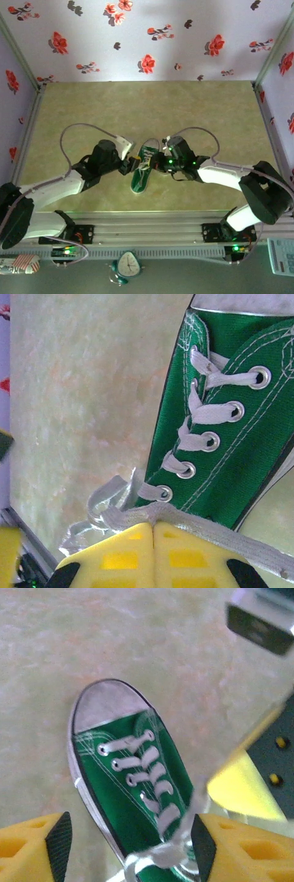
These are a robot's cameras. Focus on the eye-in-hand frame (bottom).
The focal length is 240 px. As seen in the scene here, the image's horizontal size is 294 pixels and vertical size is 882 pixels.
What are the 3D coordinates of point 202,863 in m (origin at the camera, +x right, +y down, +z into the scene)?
(0.019, 0.045, 0.085)

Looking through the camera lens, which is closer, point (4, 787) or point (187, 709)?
point (4, 787)

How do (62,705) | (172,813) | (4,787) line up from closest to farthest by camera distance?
(172,813) → (4,787) → (62,705)

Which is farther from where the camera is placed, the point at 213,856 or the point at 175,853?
the point at 175,853

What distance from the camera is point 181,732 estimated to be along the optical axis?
255mm

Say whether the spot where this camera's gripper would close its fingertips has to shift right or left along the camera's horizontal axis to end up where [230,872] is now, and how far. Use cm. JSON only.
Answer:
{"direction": "right", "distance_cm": 2.7}

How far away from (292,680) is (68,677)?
0.936 feet

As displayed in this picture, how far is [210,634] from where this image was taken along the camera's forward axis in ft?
1.151

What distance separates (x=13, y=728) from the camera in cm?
22.4

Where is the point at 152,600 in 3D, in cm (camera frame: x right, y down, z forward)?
(0.8, -21.1, 37.5)

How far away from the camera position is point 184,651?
12.68 inches

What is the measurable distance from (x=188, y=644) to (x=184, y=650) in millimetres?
15

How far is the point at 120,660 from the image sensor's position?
295mm

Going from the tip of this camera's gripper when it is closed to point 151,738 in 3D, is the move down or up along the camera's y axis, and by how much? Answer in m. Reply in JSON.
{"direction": "up", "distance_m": 0.026}

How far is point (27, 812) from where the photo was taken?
0.190m

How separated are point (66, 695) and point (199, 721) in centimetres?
14.6

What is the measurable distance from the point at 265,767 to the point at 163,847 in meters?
0.067

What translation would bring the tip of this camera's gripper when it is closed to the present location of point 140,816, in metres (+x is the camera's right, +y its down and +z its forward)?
(0.001, 0.029, 0.079)

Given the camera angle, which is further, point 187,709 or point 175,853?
point 187,709

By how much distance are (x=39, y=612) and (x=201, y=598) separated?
255 millimetres

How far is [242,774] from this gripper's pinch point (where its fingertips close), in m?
0.058

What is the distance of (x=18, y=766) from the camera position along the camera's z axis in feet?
0.679

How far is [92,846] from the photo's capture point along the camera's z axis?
18.5 cm

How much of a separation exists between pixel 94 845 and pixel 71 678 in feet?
0.582

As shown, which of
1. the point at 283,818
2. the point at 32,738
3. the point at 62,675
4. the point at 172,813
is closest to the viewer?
the point at 283,818

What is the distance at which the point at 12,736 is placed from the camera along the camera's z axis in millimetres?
220

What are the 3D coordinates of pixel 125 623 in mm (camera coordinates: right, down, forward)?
(-30, -157, 335)
